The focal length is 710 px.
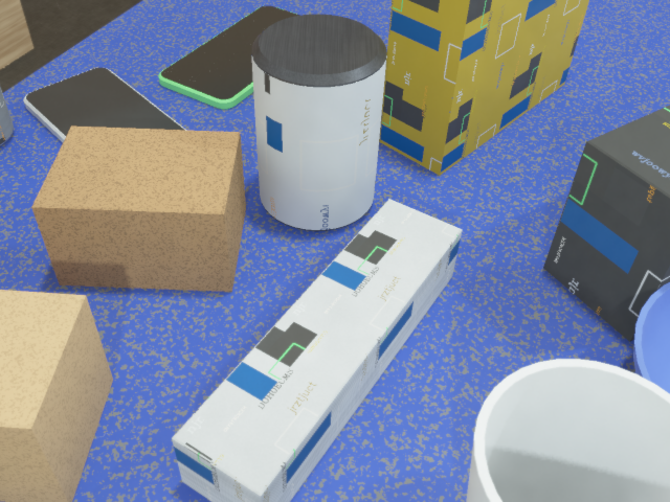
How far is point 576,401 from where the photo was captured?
0.247 meters

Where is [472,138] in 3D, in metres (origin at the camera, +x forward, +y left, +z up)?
(0.492, -0.095, 0.077)

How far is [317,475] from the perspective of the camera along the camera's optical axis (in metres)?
0.326

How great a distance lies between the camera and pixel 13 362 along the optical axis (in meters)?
0.286

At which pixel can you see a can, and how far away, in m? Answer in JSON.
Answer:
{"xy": [317, 119], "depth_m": 0.378}

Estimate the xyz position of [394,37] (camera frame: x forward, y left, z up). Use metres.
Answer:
(0.448, -0.037, 0.134)

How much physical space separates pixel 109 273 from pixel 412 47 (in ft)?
0.744

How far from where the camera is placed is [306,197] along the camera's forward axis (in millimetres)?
417

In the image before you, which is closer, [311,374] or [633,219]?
[311,374]

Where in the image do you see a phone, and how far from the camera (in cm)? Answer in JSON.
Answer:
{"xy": [222, 62], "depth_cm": 56.5}

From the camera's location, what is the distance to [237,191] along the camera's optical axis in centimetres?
40.7

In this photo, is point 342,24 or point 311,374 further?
point 342,24

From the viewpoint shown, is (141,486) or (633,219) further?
(633,219)

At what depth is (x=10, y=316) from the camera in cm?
30.2

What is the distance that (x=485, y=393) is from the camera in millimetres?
361

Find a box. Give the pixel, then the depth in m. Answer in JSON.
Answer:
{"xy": [317, 362], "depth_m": 0.323}

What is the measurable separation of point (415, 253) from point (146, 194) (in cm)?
14.4

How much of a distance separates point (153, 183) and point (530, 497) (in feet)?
0.778

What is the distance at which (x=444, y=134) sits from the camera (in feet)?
1.510

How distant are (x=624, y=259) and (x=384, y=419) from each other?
0.484 ft
